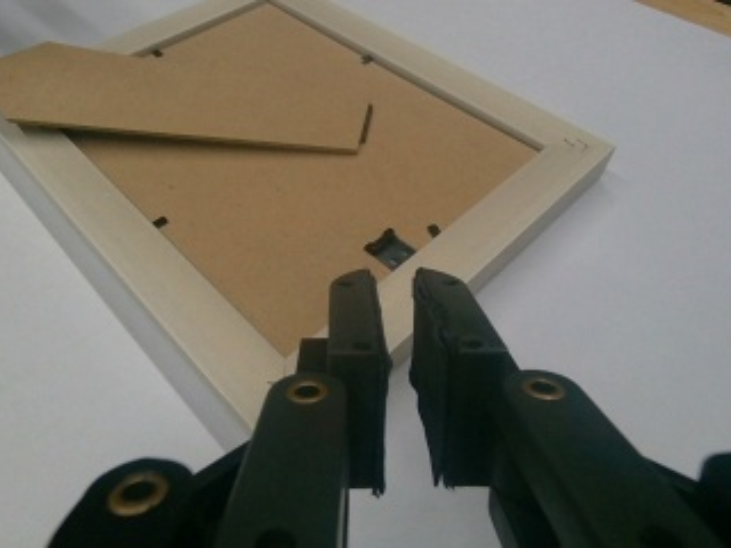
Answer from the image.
### Work out how far the spot at pixel x=677, y=245 is from the camera's viewpoint. Reply in plain English.
Measured from the camera, the spot at pixel x=677, y=245 is 22.1 centimetres away.

### Work out how far the spot at pixel x=145, y=343 is from the camera's viewpoint. Reply in plain English.
Measured from the camera, the spot at pixel x=145, y=343 is 18.4 centimetres away.

### Work out how far the spot at pixel x=241, y=174 is from the camera's viewpoint. Reply in plain English.
Measured from the camera, the spot at pixel x=241, y=174 is 21.9 centimetres away.

### Work out how far the spot at pixel x=113, y=231 is from the camera's viewpoint. Reply in plain English.
Measured from the camera, the spot at pixel x=113, y=231 is 19.3 centimetres away.

### Work out how far the spot at pixel x=458, y=366 is from the camera's viewpoint. Reply in plain English.
Measured from the camera, the spot at pixel x=458, y=366 is 7.4 centimetres away.

### Work out how far the spot at pixel x=583, y=30 is from the camera's viewpoint. Reply in plain English.
Measured from the camera, the spot at pixel x=583, y=30 is 32.6 centimetres away.

### Is the spot at pixel x=611, y=176 less than 10 centimetres from the camera? (yes/no)
no

### Distance from the spot at pixel x=113, y=231 to the spot at pixel x=583, y=30? Reply in plain English.
The spot at pixel x=583, y=30 and the spot at pixel x=113, y=231 are 31.1 centimetres apart.

